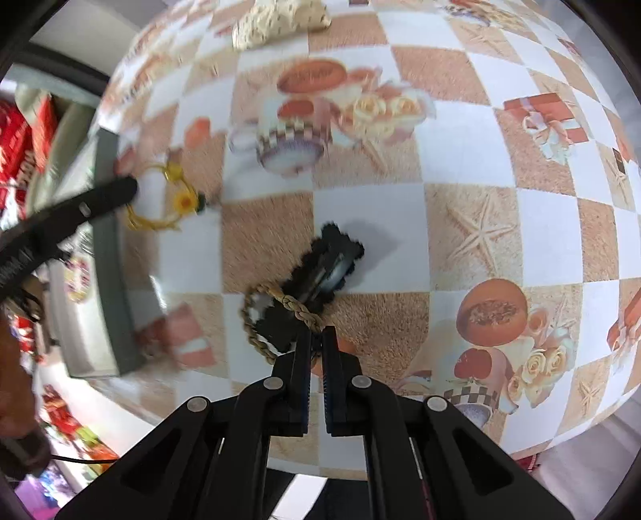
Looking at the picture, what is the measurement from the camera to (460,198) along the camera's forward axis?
12.3 centimetres

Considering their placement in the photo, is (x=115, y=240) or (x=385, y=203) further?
(x=115, y=240)

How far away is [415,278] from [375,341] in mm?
43

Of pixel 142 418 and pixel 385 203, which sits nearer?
pixel 385 203

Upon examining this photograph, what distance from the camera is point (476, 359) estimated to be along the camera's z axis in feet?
0.40

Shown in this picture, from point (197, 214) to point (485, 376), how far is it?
230 millimetres

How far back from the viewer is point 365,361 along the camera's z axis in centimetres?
13.9

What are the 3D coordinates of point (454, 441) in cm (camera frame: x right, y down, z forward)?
(3.7, 4.4, 4.5)

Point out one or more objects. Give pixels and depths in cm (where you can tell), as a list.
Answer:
- black hair clip (325, 266): 13.4 cm
- braided rope bracelet (295, 310)

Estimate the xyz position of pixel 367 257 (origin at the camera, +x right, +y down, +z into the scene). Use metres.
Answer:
(0.030, -0.009, 0.138)

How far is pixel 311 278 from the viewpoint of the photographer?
13.8 cm

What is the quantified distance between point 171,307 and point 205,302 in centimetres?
4.0

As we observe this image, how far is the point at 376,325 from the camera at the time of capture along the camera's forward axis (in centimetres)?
13.7

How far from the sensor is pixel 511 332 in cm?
11.5

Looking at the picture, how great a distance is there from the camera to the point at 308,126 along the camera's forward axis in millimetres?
144

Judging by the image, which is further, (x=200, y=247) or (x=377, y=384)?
(x=200, y=247)

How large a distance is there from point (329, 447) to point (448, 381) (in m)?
0.09

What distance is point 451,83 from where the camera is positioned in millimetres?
117
